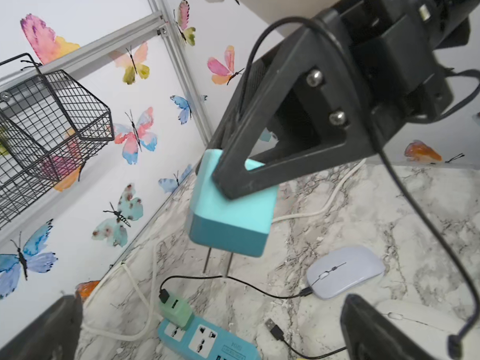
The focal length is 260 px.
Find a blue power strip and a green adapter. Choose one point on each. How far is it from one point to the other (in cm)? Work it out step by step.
Blue power strip: pixel (211, 351), depth ~ 36.1 cm
Green adapter: pixel (175, 308), depth ~ 38.3 cm
Difference across the image ~ 6.7 cm
Depth difference = 38.3 - 36.1 = 2.2 cm
Distance = sqrt(difference across the image**2 + depth difference**2) = sqrt(6.7**2 + 2.2**2) = 7.1 cm
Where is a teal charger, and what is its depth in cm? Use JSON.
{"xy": [226, 230], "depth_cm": 11.1}
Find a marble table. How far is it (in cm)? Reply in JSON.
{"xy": [477, 242], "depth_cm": 38.5}
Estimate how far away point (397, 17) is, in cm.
10.3
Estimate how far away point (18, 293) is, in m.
0.479
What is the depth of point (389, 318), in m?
0.336
